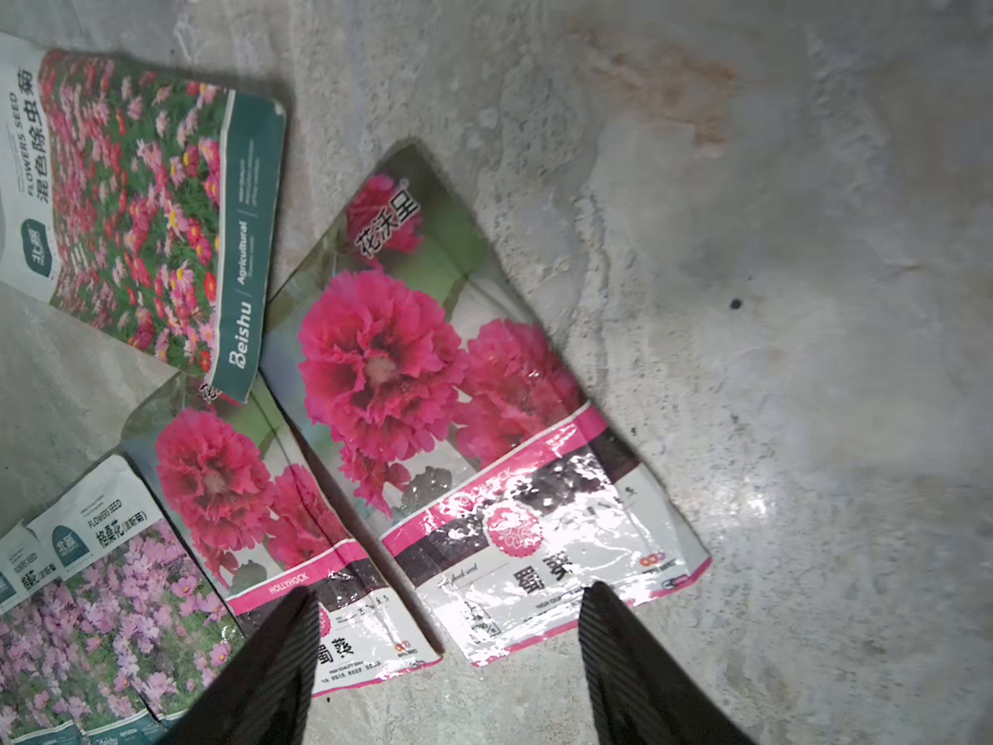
Left/right offset of the magenta hollyhock packet at pixel (422,383) with respect to the end effector?
left 0.008m
Along the approach axis only, how far from the fingertips to the magenta hollyhock packet at pixel (422,383)?
A: 0.082m
B: 0.020m
C: 0.041m
D: 0.010m
A
